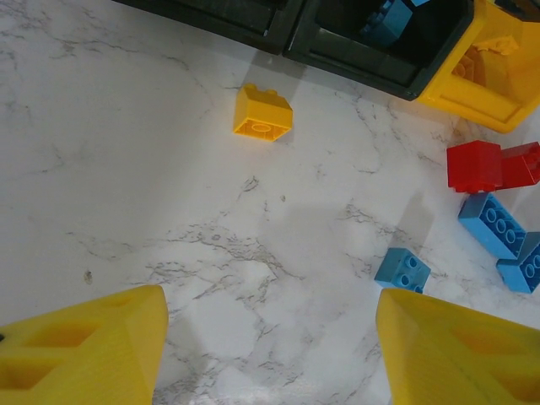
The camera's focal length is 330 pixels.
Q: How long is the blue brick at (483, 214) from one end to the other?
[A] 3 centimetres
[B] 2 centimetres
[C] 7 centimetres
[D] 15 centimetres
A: [C]
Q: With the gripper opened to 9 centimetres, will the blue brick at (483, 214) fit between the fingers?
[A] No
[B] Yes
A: [B]
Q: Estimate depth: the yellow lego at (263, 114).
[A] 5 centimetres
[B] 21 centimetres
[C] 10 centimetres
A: [B]
